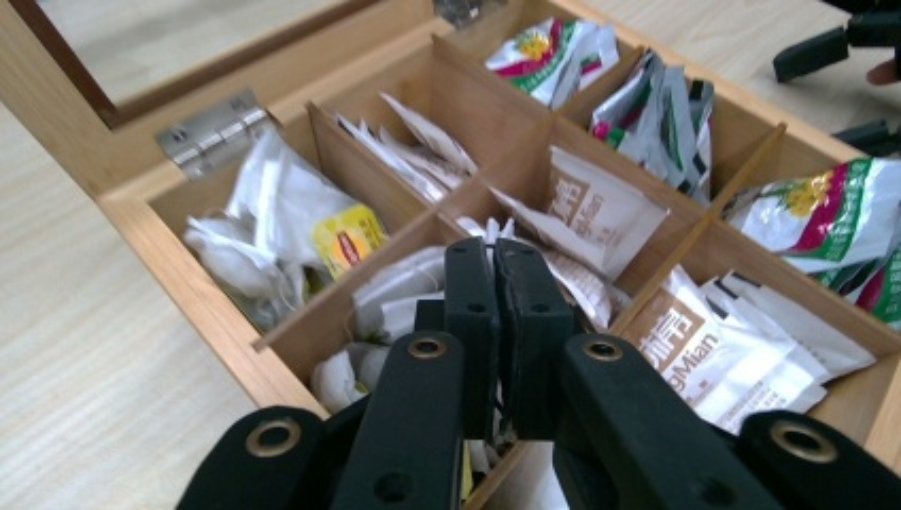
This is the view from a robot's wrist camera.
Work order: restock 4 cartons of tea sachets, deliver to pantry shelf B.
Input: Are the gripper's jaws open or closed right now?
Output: Closed
Input: Estimate the distance from the camera to the metal hinge located at (213, 128). In centimetres, please. Tell me briefly.
Output: The depth is 17.0 cm.
Input: Give me the longest visible dimension of the metal hinge located at (213, 128). In centimetres, please. Tell me briefly.
Output: Probably 3.9 cm.
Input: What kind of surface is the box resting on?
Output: A pale, wood-grain surface
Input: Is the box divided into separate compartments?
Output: Yes, it is divided into several compartments.
Input: How much is the width of the metal hinge located at (213, 128)? In centimetres, please. Tell me briefly.
Output: I'd say 2.0 cm.
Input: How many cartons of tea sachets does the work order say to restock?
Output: 4 cartons
